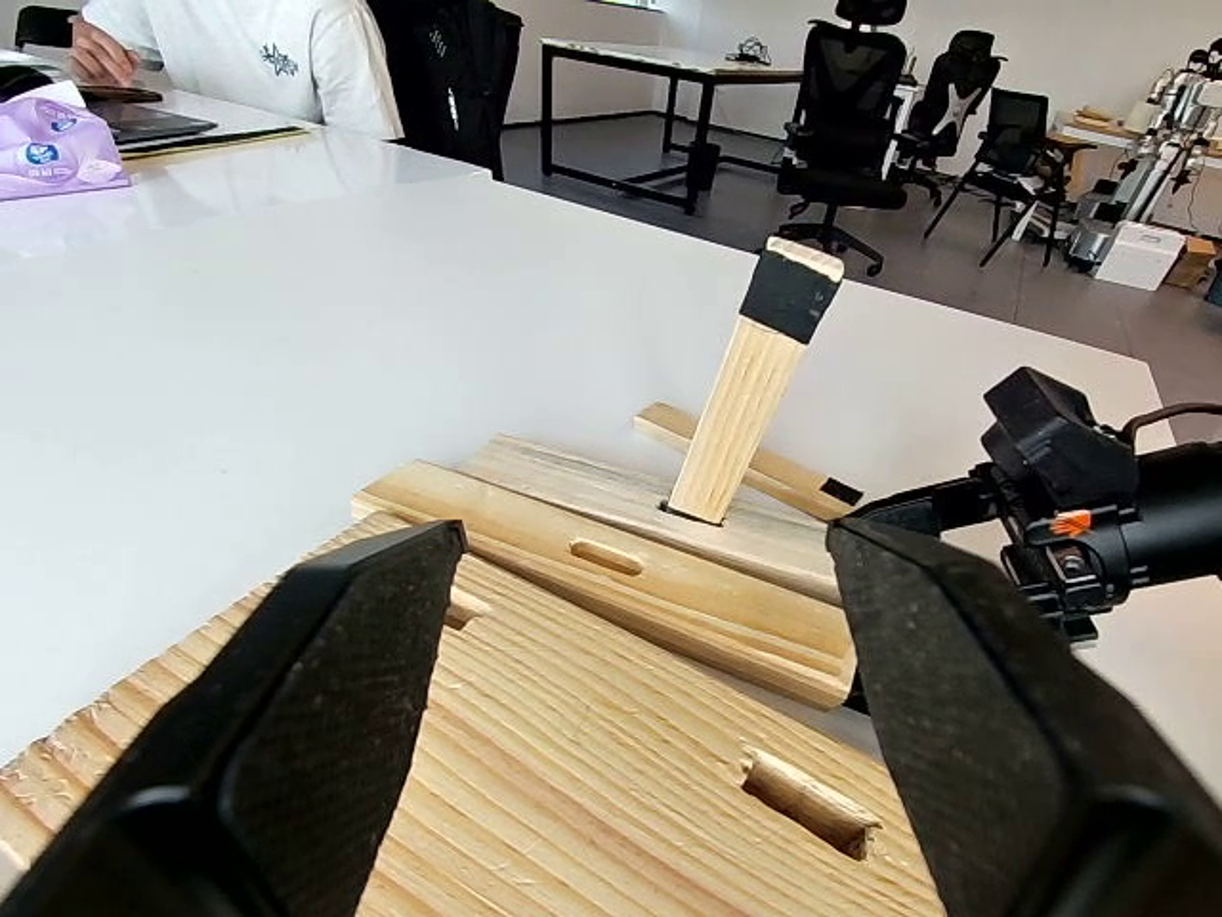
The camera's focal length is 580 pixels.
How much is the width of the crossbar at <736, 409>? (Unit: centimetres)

3 centimetres.

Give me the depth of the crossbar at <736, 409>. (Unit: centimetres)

24 centimetres.

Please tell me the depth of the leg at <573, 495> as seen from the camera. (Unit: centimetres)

28 centimetres.

